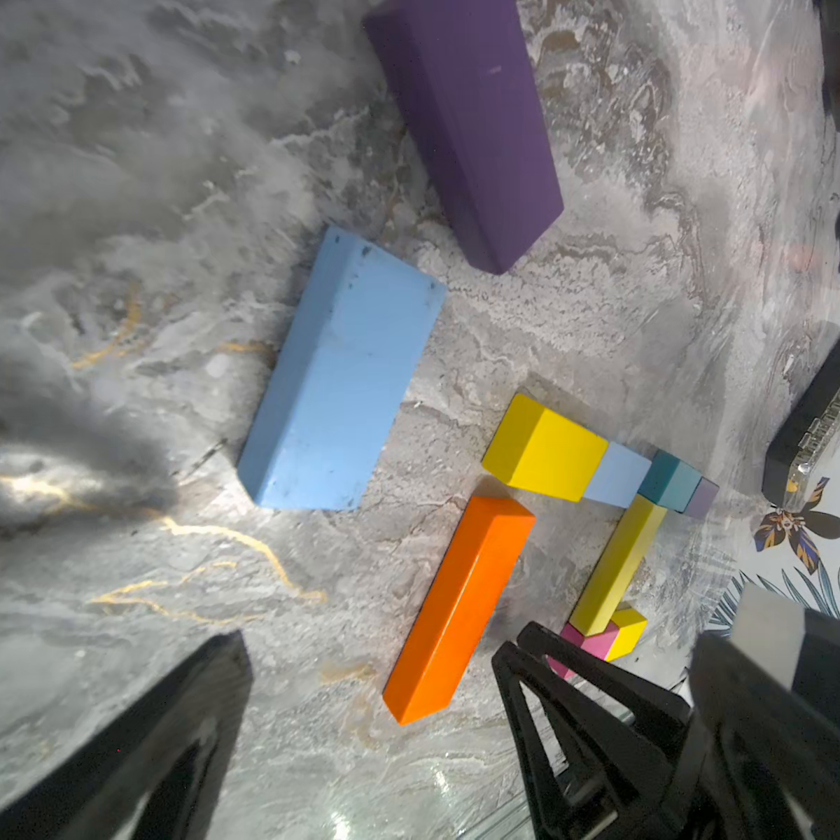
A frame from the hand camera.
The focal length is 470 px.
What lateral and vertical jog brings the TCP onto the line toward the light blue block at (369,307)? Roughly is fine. 2 cm left and 6 cm up, roughly.
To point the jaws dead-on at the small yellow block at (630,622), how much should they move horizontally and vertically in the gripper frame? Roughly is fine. It's 12 cm right and 22 cm down in the gripper's frame.
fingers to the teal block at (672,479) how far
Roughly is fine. 23 cm away.
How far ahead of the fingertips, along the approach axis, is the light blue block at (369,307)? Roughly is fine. Something like 4 cm.
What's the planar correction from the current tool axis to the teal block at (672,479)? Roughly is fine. To center the teal block at (672,479) on the tool axis, the gripper moves 13 cm right and 8 cm down.
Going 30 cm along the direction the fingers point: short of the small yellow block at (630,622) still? No
